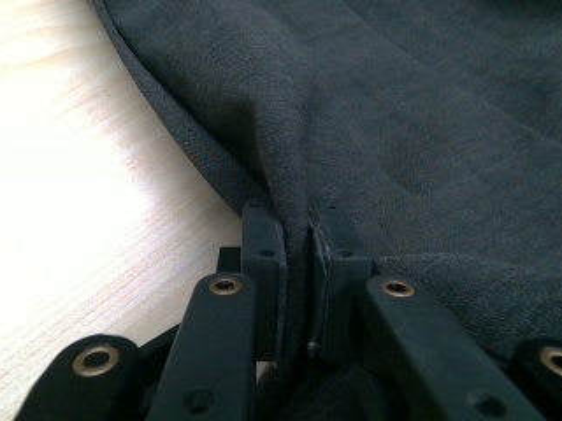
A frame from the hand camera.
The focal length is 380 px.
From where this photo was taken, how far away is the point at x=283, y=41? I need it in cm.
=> 16.3 cm.
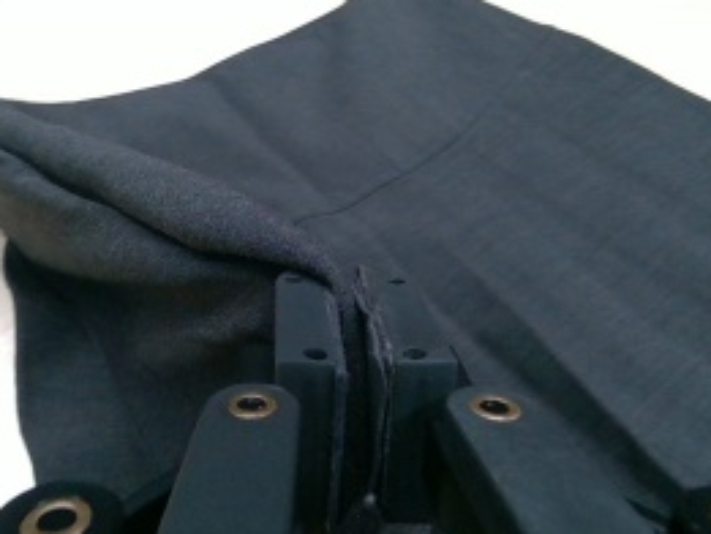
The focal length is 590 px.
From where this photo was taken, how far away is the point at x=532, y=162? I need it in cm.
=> 32.7 cm.
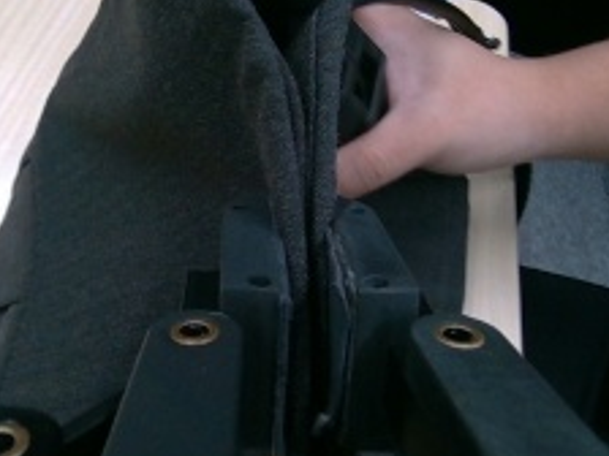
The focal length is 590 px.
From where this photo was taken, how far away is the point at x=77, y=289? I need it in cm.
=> 23.8 cm.
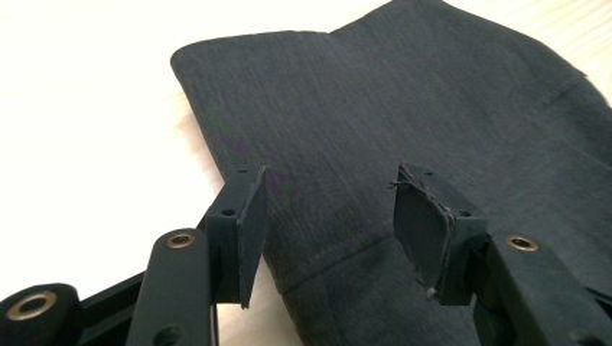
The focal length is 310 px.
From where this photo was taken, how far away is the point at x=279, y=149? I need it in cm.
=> 13.8 cm.
